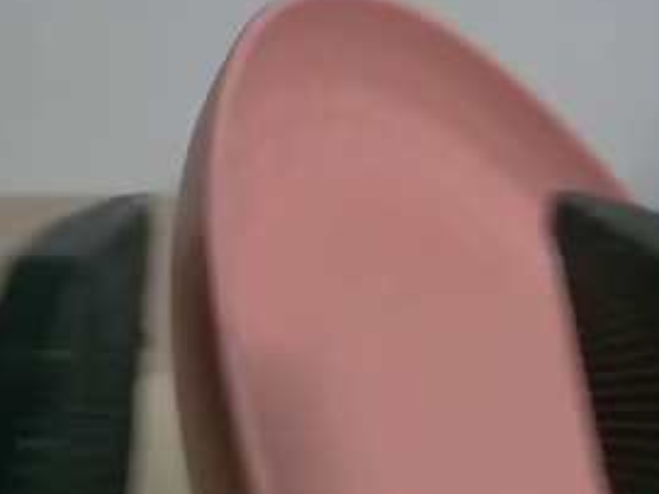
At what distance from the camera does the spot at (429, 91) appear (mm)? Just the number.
237
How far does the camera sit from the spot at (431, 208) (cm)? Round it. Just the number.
23
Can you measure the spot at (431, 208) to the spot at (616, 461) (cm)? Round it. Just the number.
14
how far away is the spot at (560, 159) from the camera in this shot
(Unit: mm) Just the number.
262
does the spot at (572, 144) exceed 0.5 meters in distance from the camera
no
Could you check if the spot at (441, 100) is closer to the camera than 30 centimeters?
yes
